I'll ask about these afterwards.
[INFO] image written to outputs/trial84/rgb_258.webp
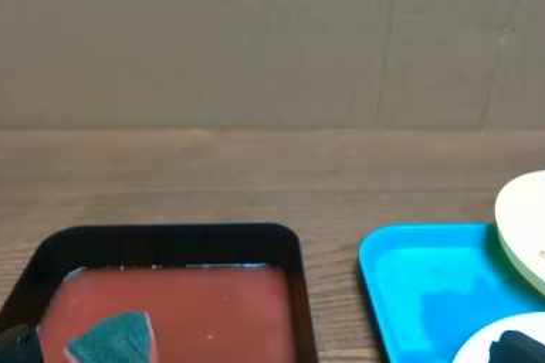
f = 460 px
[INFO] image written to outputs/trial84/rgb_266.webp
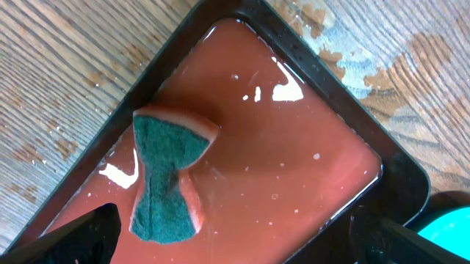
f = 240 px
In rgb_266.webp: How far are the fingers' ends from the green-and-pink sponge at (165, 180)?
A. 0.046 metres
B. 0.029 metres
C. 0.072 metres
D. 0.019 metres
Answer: C. 0.072 metres
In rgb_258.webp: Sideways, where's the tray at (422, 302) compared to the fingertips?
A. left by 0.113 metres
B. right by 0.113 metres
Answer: B. right by 0.113 metres
